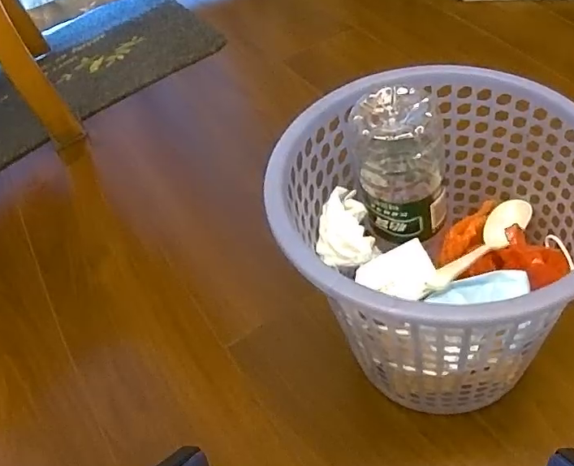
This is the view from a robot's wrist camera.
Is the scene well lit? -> Yes, it is bright enough to see clearly, with some glare on shiny surfaces.
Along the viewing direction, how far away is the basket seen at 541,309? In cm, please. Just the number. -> 30.6
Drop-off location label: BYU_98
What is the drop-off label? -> The drop-off label is BYU_98.
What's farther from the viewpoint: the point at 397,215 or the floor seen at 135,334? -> floor seen at 135,334
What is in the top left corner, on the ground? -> A dark gray mat
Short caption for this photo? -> Plastic basket of trash on a wood floor
